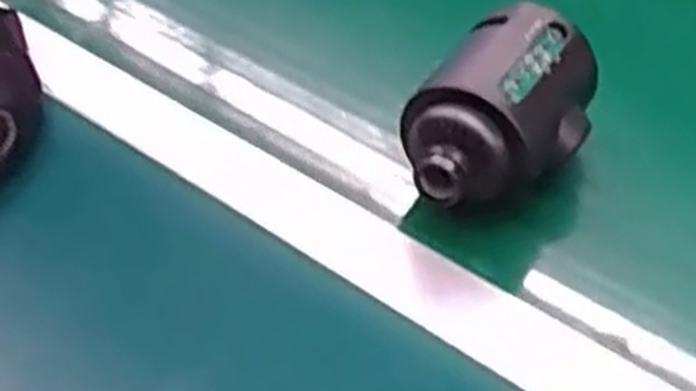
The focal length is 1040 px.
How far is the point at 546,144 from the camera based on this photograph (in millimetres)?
529

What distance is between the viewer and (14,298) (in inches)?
21.16

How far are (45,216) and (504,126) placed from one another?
0.783 feet

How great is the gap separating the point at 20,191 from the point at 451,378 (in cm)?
25.3

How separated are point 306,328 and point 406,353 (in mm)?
52

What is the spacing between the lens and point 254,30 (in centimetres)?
156.7

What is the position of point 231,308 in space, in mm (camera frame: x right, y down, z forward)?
(-55, 53, 518)

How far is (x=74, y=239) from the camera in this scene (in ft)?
1.81

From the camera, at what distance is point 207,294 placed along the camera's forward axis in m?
0.53

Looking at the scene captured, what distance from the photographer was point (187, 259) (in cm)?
53.9

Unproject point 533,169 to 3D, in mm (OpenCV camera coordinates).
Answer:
(95, -13, 529)

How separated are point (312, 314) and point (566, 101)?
6.76 inches

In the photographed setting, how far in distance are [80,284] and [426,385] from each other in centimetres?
18.7

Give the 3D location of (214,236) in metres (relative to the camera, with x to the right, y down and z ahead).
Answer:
(-0.066, 0.020, 0.541)

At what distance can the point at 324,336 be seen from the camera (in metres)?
0.49

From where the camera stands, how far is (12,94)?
0.60m

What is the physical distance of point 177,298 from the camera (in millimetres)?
528

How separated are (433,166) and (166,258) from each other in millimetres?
142
